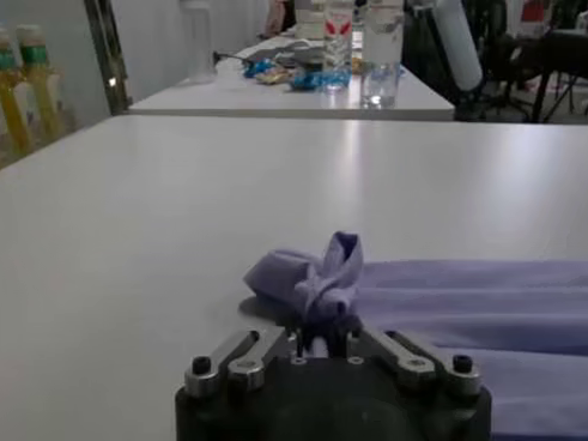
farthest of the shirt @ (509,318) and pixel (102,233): Pixel (102,233).
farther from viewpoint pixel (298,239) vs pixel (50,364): Pixel (298,239).
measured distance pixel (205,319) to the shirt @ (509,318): 183 millimetres.
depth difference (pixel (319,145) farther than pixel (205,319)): 276 millimetres.
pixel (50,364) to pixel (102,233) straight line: 138 millimetres.
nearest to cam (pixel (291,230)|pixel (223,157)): Pixel (291,230).
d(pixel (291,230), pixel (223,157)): 193 millimetres.
